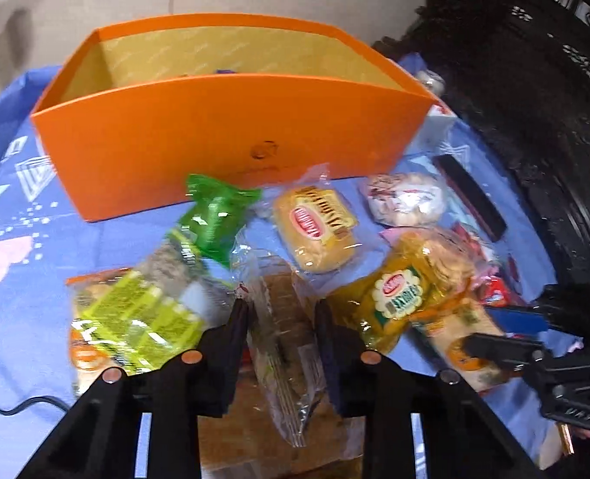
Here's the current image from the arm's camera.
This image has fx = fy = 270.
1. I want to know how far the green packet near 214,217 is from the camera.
18.1 centimetres
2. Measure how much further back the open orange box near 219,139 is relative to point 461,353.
4.2 centimetres
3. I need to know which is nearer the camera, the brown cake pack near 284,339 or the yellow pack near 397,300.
the brown cake pack
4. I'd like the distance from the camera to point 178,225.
18.8 centimetres
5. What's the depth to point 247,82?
14.1 centimetres
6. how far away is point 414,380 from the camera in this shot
7.1 centimetres
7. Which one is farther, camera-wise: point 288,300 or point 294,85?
point 294,85
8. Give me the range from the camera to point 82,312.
12.2 centimetres
